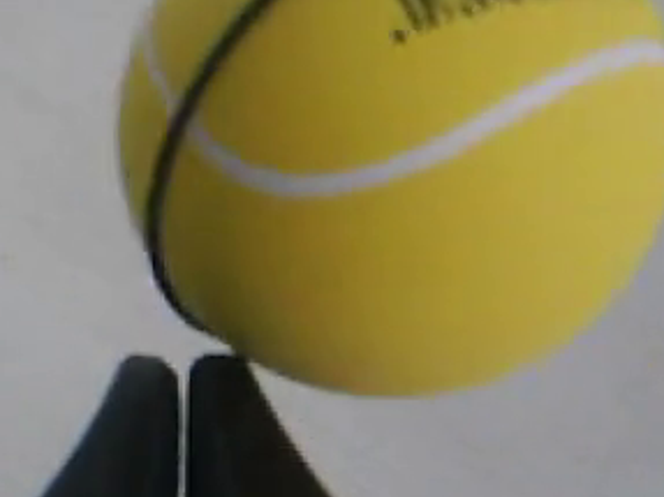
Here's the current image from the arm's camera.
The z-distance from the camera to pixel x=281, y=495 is 0.089 meters.
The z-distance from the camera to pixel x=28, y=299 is 0.319 meters.
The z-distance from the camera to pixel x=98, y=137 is 0.366 meters.
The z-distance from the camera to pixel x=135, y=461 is 0.093 meters.
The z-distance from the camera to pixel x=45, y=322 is 0.315 meters.
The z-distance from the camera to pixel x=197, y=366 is 0.113 meters.
